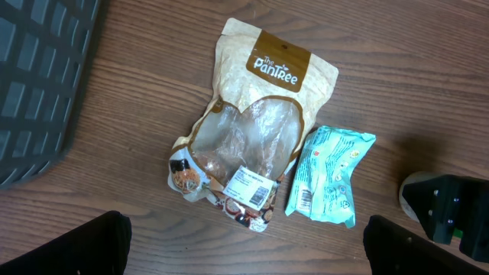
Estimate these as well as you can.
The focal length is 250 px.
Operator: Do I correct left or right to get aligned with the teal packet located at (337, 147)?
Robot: I'm going with right.
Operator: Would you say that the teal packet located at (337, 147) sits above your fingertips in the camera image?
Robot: Yes.
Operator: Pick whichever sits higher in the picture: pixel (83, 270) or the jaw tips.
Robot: The jaw tips are higher in the picture.
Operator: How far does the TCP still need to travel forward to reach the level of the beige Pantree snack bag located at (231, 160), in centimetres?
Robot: About 16.6 centimetres along the axis.
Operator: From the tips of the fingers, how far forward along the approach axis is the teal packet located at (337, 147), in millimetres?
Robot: It's 181 millimetres.
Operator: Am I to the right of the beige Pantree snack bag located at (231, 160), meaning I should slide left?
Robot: yes
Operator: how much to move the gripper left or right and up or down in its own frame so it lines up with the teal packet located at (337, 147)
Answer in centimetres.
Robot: To line the gripper up with the teal packet located at (337, 147) in its own frame, it should move 10.6 centimetres to the right and 6.3 centimetres down.
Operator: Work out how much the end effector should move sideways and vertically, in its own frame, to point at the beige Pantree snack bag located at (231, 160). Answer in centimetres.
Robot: Move the gripper 1.4 centimetres to the left and 7.2 centimetres down.
